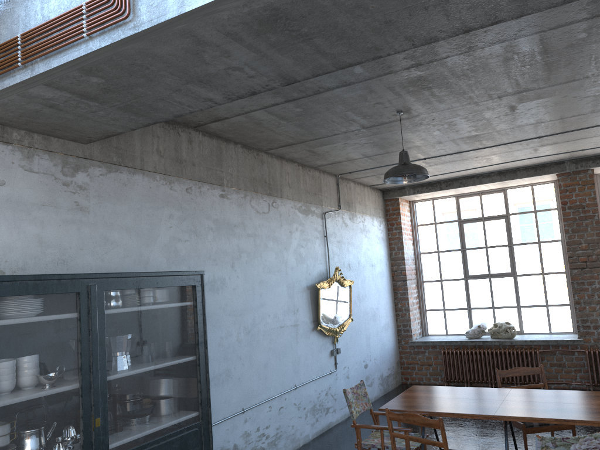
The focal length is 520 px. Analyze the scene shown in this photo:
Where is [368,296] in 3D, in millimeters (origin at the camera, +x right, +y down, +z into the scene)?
(1245, 1287, 9393)

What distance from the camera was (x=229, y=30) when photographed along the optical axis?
2653 mm

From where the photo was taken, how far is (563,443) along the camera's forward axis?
3.43 m

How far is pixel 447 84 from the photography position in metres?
4.94

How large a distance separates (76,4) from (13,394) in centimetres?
227

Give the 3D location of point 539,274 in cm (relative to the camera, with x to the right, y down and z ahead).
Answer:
(457, 94, 990)

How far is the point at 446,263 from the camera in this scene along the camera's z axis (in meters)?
10.8

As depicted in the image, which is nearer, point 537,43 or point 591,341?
point 537,43

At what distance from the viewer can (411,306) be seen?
10463 millimetres

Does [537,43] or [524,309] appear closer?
[537,43]

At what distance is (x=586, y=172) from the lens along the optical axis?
8.95 meters

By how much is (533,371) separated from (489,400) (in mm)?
1353

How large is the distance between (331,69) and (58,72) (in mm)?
1609

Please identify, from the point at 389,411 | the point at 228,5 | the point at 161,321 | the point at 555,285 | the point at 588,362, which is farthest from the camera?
the point at 555,285

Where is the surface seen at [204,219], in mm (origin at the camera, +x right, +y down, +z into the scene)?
(-1038, -61, 5663)

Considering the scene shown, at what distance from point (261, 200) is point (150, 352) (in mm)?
3038

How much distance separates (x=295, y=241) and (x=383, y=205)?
382 cm

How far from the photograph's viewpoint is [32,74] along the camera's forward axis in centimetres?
302

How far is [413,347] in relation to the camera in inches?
404

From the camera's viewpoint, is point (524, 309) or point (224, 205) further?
point (524, 309)

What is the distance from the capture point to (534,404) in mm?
4650

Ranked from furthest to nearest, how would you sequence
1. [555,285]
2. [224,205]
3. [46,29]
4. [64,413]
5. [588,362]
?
1. [555,285]
2. [588,362]
3. [224,205]
4. [64,413]
5. [46,29]

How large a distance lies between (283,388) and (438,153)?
4.07m
